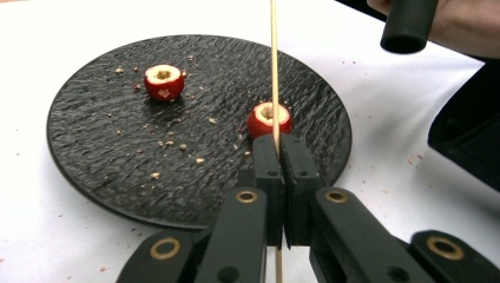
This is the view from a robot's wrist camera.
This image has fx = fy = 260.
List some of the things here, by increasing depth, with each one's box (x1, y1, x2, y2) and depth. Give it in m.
black slate plate: [47, 35, 351, 229]; 0.155 m
red hollowed radish: [246, 103, 292, 139]; 0.171 m
red hollowed radish: [144, 65, 184, 101]; 0.188 m

